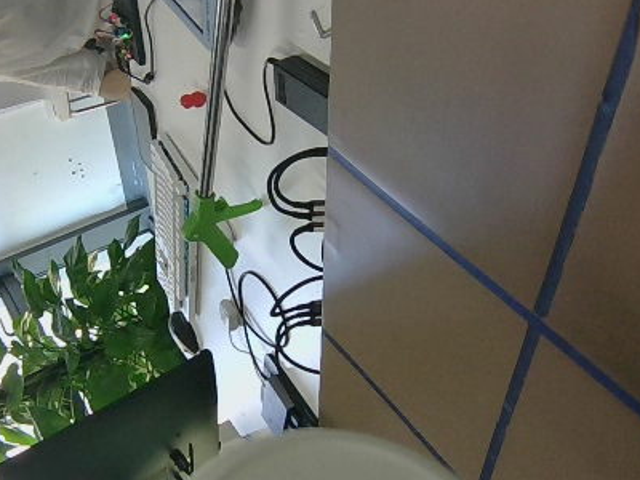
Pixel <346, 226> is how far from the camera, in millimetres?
684 millimetres.
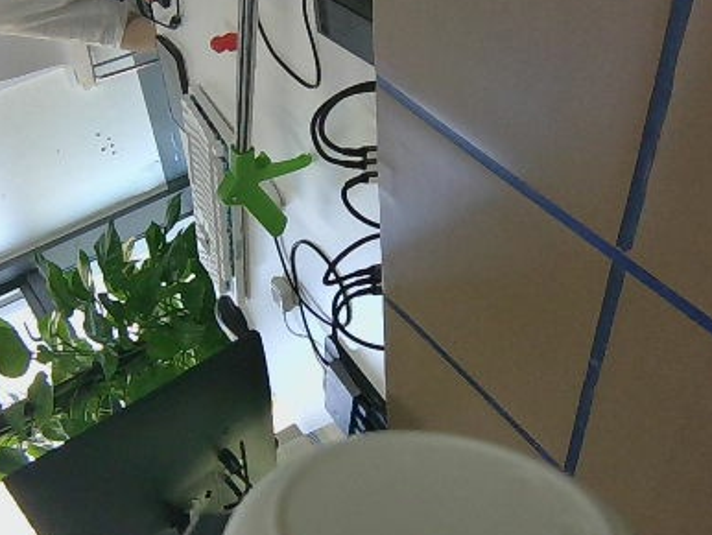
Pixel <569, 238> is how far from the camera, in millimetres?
532 millimetres.
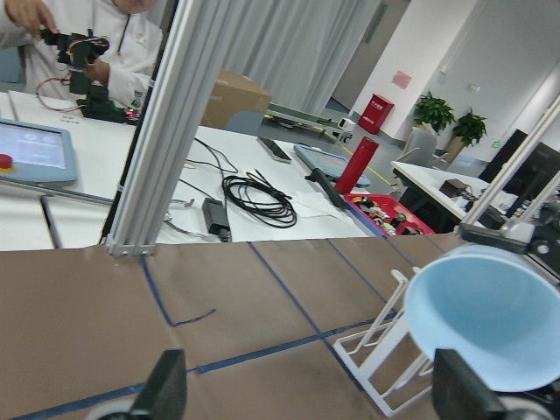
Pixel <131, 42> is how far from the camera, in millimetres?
1429 millimetres.
